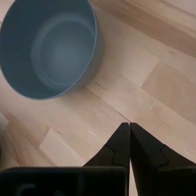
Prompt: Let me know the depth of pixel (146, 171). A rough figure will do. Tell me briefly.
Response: The depth of pixel (146, 171) is 7 centimeters.

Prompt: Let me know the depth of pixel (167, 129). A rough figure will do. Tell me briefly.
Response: The depth of pixel (167, 129) is 23 centimeters.

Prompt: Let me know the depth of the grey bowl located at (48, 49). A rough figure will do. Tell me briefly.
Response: The depth of the grey bowl located at (48, 49) is 31 centimeters.

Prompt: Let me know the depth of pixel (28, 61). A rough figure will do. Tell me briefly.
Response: The depth of pixel (28, 61) is 31 centimeters.

